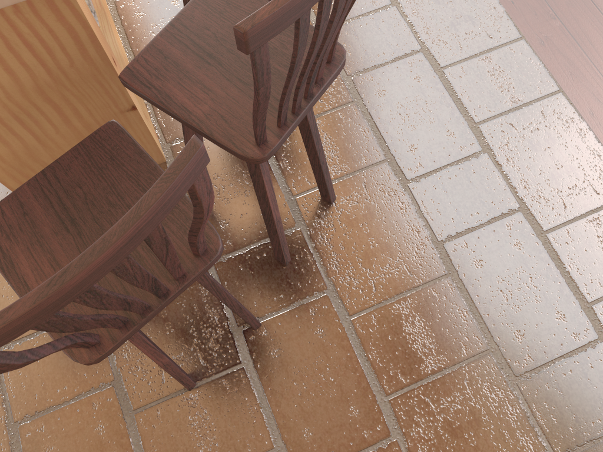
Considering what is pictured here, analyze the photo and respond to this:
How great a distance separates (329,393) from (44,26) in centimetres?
140

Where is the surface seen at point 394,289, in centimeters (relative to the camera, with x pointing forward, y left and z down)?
(193, -34, 23)

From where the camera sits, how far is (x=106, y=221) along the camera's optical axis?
43.9 inches

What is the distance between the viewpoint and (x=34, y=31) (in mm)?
1330

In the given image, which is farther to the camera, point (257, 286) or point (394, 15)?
point (394, 15)

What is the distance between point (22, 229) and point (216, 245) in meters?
0.42

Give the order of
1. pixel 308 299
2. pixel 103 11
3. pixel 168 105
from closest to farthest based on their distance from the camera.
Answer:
pixel 168 105, pixel 308 299, pixel 103 11

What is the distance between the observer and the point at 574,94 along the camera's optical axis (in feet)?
7.22

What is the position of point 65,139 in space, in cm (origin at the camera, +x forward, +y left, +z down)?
(175, 79, -29)

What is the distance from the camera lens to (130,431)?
177cm

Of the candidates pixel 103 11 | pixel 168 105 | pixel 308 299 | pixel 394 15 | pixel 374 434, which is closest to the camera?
pixel 168 105

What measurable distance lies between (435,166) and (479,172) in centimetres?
17

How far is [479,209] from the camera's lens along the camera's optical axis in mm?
2029

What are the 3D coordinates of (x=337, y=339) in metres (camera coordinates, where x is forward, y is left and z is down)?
(1.87, -0.13, 0.41)

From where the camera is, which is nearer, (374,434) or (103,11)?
(374,434)

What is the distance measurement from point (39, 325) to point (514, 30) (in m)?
2.32

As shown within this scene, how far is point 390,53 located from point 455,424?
1526mm

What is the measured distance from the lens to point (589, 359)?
183 centimetres

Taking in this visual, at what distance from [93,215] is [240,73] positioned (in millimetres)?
470

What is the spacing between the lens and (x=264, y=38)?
75 cm

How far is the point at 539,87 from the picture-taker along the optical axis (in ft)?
7.26

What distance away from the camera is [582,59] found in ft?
7.41

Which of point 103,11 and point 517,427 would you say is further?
point 103,11
